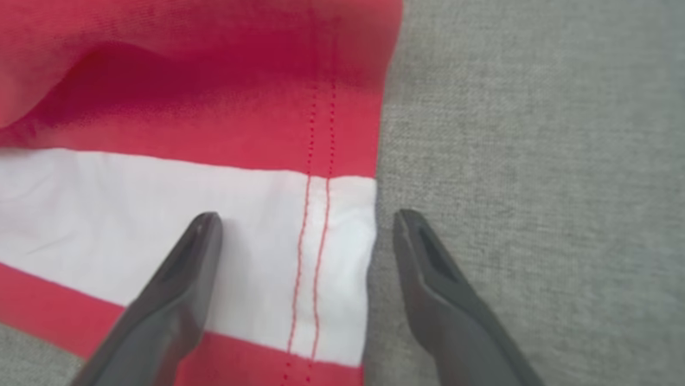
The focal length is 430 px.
Question: Tell me whether the spot at pixel (x=482, y=290) is closer to the camera than the spot at pixel (x=29, y=346). (Y/N)
Answer: Y

Question: Depth order question: does the spot at pixel (x=256, y=107) come after the spot at pixel (x=416, y=303) going away from the camera? (Y/N)
Answer: Y

Question: Range to the spot at pixel (x=252, y=151)?
Answer: about 4.2in

Question: If I'm looking through this camera, how far away is the spot at pixel (x=106, y=143)?
Answer: about 4.6in

